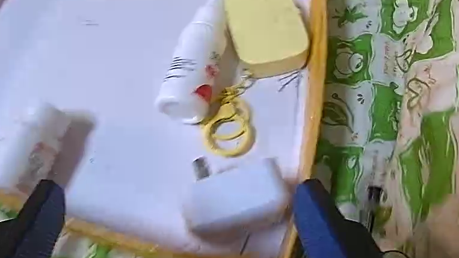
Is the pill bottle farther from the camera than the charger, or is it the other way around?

pill bottle

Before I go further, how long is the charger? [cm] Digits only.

5

